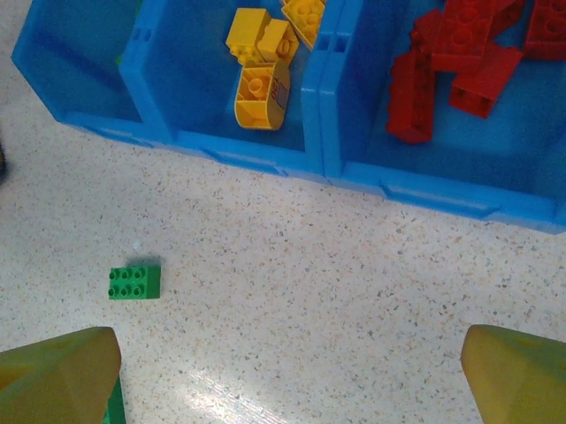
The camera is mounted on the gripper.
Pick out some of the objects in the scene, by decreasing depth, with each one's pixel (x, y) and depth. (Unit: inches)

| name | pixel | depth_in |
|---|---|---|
| green toy brick | [131, 283] | 13.3 |
| yellow toy brick | [248, 26] | 12.7 |
| yellow toy brick | [279, 41] | 12.2 |
| yellow toy brick | [263, 89] | 11.7 |
| blue plastic bin | [165, 75] | 10.9 |
| red toy brick | [424, 34] | 10.5 |
| red toy brick | [410, 107] | 10.1 |
| blue plastic bin | [509, 166] | 10.1 |
| red toy brick | [477, 94] | 9.6 |
| red toy brick | [462, 40] | 9.2 |

